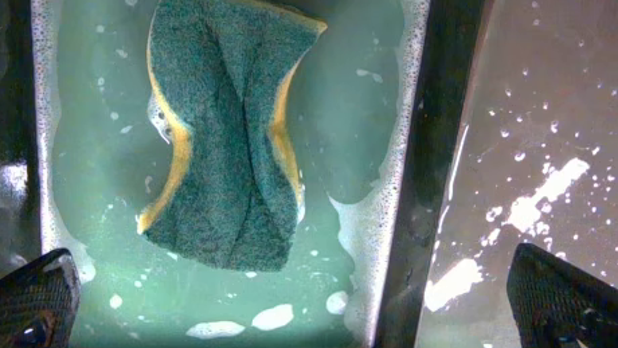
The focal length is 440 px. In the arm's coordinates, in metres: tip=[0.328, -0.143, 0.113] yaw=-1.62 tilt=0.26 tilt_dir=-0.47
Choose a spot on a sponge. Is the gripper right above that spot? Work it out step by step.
Sponge: at (226, 129)
Where the gripper would land: (270, 145)
Gap right in the picture ≈ -0.019 m
Gap up in the picture ≈ 0.007 m
Picture right, in the arm's axes = (cos(yaw), sin(yaw)) = (cos(-1.62), sin(-1.62)) = (-0.049, -0.999)
Picture up, in the arm's axes = (-sin(yaw), cos(yaw)) = (0.999, -0.049)
Move = gap right × picture right + gap up × picture up = -0.019 × (-0.049, -0.999) + 0.007 × (0.999, -0.049) = (0.008, 0.019) m
Target = tip + move = (0.328, -0.143) + (0.008, 0.019) = (0.336, -0.124) m
Distance to move = √(0.008² + 0.019²) = 0.021 m
Lined up (within 0.02 m)? 0.021 ≥ 0.02, so no
